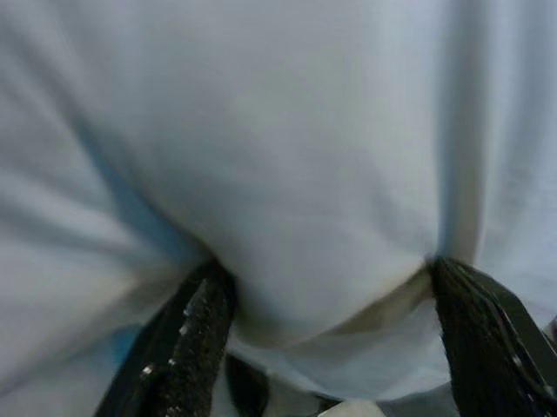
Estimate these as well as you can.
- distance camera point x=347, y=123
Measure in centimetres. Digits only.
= 7.1
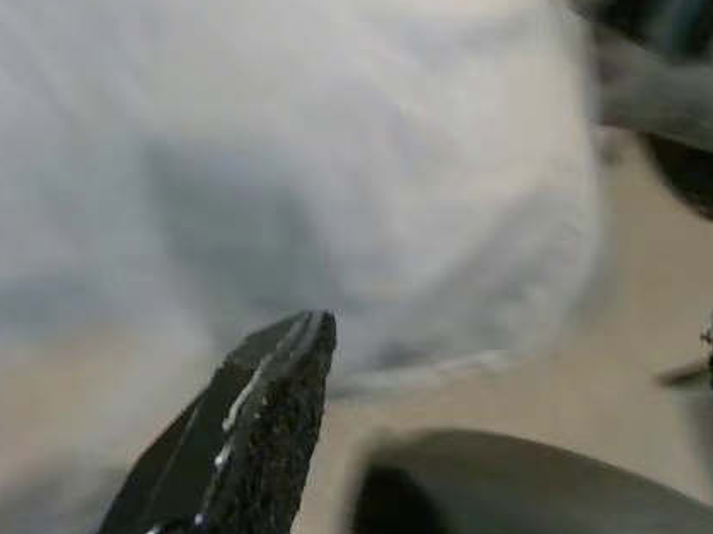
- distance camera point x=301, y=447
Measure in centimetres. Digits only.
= 10.3
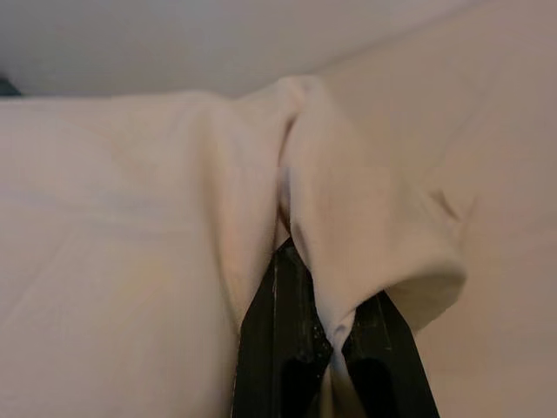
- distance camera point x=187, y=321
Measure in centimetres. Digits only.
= 7.9
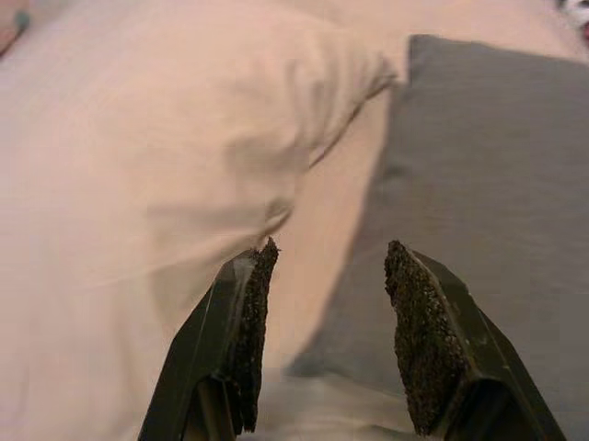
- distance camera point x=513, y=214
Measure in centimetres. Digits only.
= 26.4
